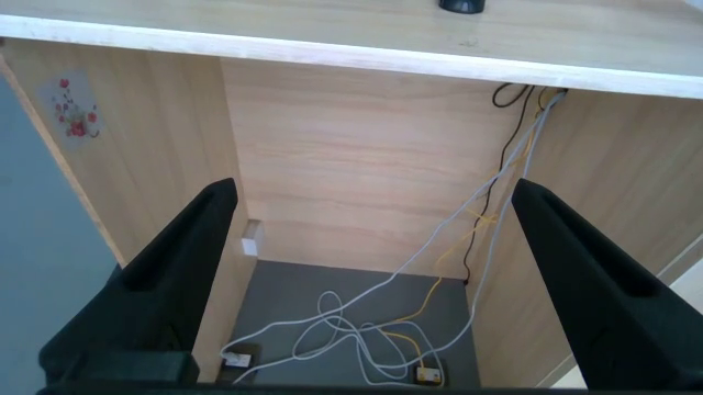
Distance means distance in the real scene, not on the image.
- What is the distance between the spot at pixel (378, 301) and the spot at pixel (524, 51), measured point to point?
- Around 39.5 inches, point to point.
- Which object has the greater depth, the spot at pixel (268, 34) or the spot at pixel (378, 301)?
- The spot at pixel (378, 301) is further.
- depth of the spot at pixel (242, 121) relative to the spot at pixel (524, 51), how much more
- Looks like 23.8 inches.
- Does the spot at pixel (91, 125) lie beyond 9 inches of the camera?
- Yes.
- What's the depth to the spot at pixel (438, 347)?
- Estimated at 43.1 inches.
